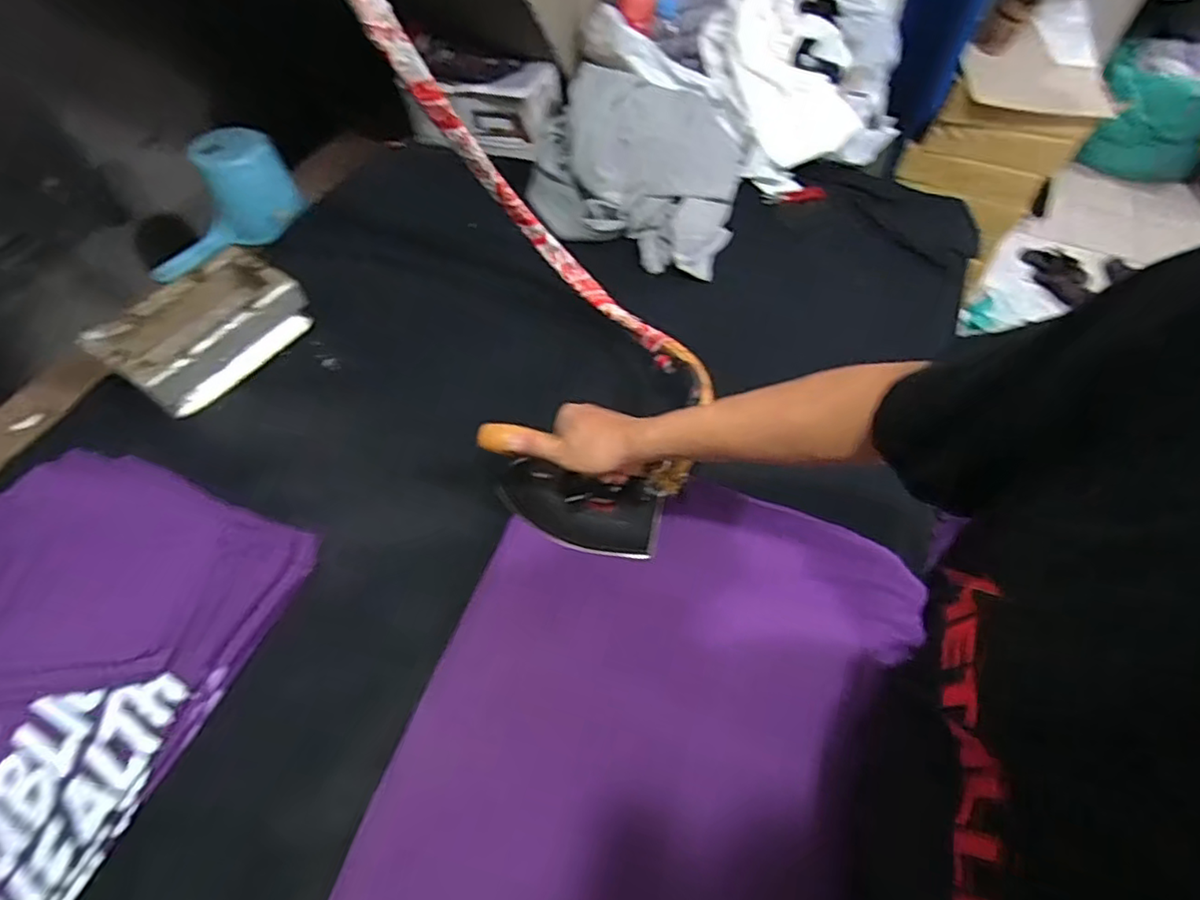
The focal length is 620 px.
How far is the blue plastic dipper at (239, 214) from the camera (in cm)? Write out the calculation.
Endpoints: (152, 270), (303, 212)
Real size ≈ 25.3 cm
Apparent size = √((303 - 152)² + (270 - 212)²) = 162 px
Distance = focal length · real size / apparent size = 620 · 25.3 / 162 = 96.8 cm
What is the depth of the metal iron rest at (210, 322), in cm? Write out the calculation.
Endpoints: (127, 381), (293, 279)
Real size ≈ 26.0 cm
Apparent size = √((293 - 127)² + (381 - 279)²) = 195 px
Distance = focal length · real size / apparent size = 620 · 26.0 / 195 = 82.7 cm
